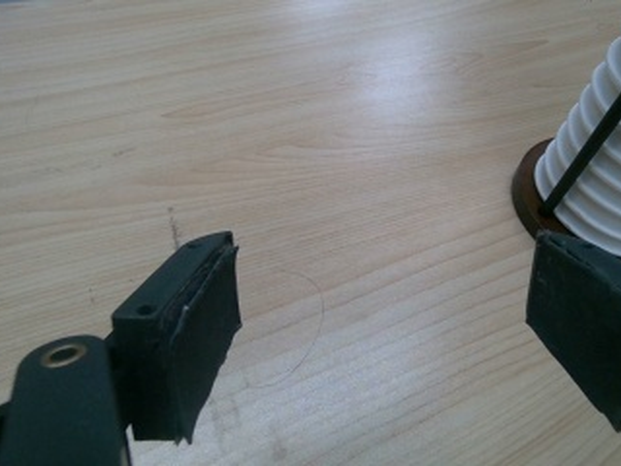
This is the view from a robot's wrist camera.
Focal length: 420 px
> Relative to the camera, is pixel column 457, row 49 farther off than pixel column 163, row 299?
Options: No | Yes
Yes
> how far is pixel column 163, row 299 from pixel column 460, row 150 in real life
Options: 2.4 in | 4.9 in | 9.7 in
9.7 in
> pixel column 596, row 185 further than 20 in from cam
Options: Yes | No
No
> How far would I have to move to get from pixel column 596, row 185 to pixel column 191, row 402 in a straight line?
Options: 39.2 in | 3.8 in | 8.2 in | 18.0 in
8.2 in
